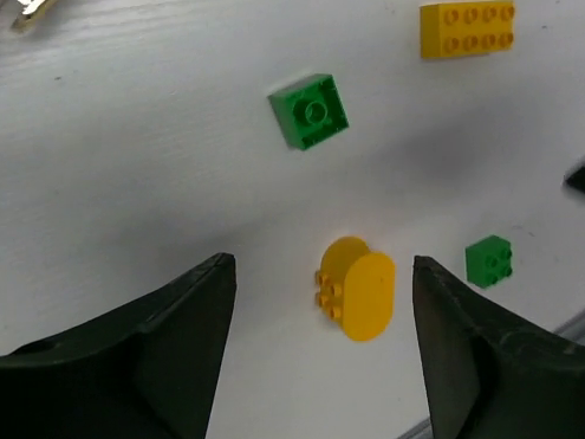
Operator: If the box drawn around the green studded plastic brick at (309, 110) is expanded until it covers the yellow-orange rectangular lego at (467, 27) too, which vertical edge of the box stays where it was, the right or left one?
(1) left (2) right
Robot: 1
Operator: Suppose the image is a map with north at the top. Is the yellow-orange rectangular lego at (467, 27) north of the green studded plastic brick at (309, 110)?
(1) no (2) yes
Robot: 2
Operator: Of the green studded plastic brick at (309, 110) or the yellow-orange rectangular lego at (467, 27), which one would someone be wrong to call the one on the left in this photo?
(1) the yellow-orange rectangular lego (2) the green studded plastic brick
Robot: 1
